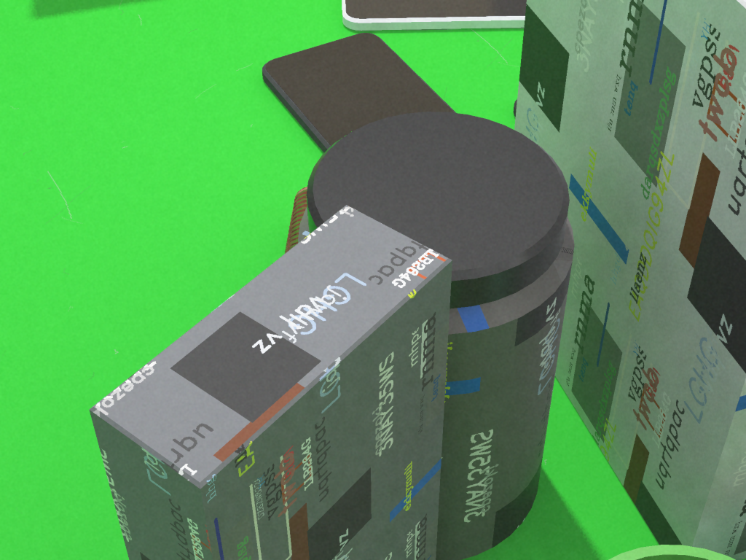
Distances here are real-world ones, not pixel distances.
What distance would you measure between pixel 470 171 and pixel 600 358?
0.118 meters

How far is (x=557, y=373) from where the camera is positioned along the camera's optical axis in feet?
1.615

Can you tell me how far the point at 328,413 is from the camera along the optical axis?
0.933 ft

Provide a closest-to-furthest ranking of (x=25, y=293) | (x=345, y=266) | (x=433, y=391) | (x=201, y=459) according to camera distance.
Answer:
(x=201, y=459) < (x=345, y=266) < (x=433, y=391) < (x=25, y=293)

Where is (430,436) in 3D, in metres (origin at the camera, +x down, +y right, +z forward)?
(0.046, 0.017, 0.344)

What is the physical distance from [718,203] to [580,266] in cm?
10.7

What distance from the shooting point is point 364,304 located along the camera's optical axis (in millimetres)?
290

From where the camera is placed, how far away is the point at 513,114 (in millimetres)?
631

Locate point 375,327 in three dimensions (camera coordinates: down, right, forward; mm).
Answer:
(11, 1, 285)

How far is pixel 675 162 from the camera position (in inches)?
14.12

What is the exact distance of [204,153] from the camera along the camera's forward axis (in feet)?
1.994

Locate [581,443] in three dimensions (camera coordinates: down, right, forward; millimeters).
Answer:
(65, 83, 471)

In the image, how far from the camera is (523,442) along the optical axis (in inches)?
15.58

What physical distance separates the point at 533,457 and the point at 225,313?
0.164 meters

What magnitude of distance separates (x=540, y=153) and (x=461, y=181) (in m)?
0.029

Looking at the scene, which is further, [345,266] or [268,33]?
[268,33]

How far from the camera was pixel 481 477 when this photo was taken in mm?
394

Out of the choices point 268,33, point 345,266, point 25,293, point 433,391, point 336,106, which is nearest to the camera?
point 345,266

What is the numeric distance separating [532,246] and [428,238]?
0.098 ft

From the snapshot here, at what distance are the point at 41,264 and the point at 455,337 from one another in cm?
27.2

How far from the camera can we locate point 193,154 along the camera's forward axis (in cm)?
60.7

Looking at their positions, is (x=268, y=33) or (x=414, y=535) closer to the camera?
(x=414, y=535)
